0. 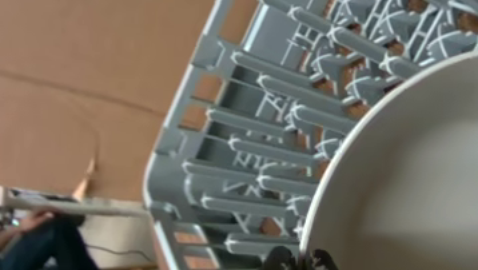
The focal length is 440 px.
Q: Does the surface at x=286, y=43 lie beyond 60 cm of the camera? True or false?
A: false
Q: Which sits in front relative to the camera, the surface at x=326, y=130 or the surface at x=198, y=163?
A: the surface at x=326, y=130
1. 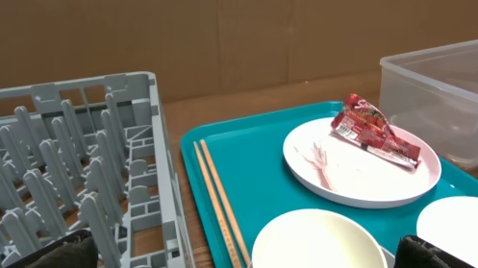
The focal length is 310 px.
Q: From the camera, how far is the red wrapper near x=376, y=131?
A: 41.5 cm
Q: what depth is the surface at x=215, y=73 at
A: 60.9 cm
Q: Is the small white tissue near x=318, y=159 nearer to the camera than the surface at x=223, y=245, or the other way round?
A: the surface at x=223, y=245
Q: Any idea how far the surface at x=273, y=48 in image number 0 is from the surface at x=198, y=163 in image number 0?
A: 13.3 cm
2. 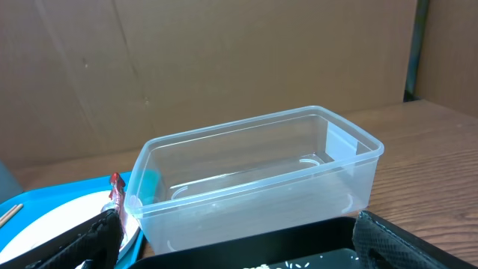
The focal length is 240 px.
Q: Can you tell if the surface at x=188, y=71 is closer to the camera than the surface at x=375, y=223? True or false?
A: false
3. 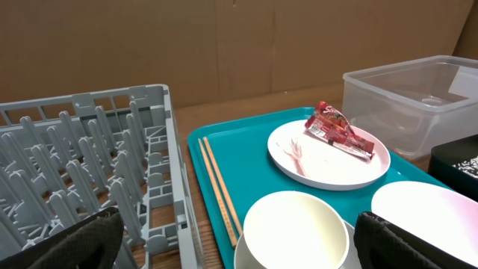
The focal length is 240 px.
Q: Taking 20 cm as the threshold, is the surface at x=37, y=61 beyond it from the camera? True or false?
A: true
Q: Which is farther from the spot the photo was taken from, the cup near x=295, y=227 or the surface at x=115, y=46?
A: the surface at x=115, y=46
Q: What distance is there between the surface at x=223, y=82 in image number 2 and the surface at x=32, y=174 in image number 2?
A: 52.0 cm
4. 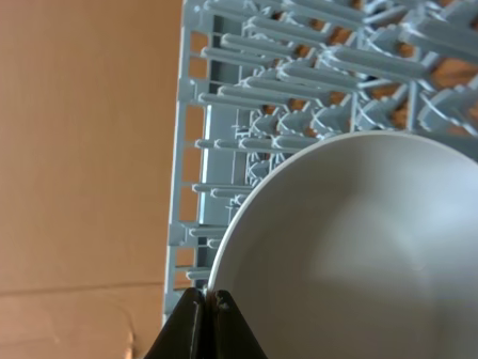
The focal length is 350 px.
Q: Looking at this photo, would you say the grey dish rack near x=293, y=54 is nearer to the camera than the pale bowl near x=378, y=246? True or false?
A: false
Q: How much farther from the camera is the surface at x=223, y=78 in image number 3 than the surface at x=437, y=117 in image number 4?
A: 37.0 cm
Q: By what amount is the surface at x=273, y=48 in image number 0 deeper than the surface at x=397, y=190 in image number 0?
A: 28.5 cm
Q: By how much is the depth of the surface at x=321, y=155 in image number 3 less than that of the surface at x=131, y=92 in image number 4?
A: 14.6 cm
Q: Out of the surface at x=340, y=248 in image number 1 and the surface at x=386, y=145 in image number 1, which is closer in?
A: the surface at x=340, y=248 in image number 1
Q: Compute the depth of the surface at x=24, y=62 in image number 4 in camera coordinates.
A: 47.4 cm
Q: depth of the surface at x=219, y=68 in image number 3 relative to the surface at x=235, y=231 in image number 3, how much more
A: 30.5 cm
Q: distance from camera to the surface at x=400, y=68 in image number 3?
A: 52.0 cm
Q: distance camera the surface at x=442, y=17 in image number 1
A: 71.3 cm
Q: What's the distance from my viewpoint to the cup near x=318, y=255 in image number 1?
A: 18.5 cm
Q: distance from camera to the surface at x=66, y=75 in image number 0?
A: 53.0 cm
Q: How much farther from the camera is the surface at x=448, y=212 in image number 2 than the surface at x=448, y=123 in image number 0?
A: 19.5 cm
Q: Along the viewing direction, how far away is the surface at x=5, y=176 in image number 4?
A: 48.3 cm
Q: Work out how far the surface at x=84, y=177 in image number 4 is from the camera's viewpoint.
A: 53.3 cm
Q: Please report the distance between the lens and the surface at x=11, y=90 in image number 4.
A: 47.1 cm
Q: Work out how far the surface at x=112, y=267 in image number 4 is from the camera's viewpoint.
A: 57.3 cm
